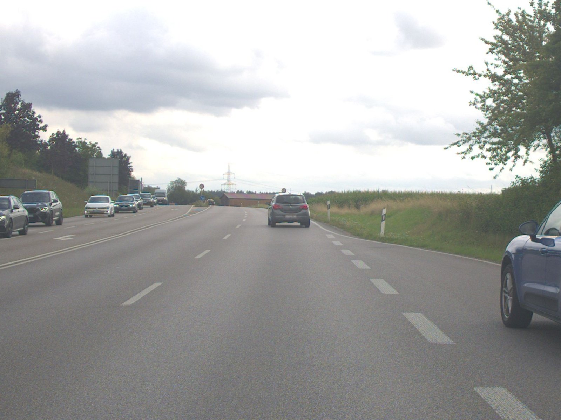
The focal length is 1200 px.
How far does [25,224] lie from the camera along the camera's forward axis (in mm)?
42639

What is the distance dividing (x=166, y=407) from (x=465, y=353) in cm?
397

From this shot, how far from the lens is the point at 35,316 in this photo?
14.6 metres

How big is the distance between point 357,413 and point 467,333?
200 inches

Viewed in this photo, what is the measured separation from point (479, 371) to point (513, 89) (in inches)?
1310

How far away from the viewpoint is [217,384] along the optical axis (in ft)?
31.2

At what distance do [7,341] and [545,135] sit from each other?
93.9ft

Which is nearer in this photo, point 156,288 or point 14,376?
point 14,376

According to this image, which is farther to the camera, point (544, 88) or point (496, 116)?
point (496, 116)

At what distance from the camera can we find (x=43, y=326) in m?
13.5

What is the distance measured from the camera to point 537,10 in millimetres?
41281

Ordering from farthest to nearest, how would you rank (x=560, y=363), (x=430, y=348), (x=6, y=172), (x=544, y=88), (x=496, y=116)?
(x=6, y=172) → (x=496, y=116) → (x=544, y=88) → (x=430, y=348) → (x=560, y=363)

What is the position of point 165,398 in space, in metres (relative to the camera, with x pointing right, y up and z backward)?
(-0.85, -1.38, -8.84)

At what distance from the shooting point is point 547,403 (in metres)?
8.79

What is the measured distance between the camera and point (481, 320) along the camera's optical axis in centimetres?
1451

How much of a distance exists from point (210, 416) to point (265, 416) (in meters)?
0.39

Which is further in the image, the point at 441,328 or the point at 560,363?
the point at 441,328

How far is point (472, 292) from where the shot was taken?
1877cm

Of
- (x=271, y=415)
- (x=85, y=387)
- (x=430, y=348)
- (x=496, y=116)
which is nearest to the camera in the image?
(x=271, y=415)

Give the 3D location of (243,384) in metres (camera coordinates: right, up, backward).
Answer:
(-0.29, -1.39, -9.62)

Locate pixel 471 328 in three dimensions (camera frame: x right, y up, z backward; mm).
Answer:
(2166, -1336, -13598)

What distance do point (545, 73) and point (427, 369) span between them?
29492 millimetres

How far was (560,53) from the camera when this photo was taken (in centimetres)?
3872
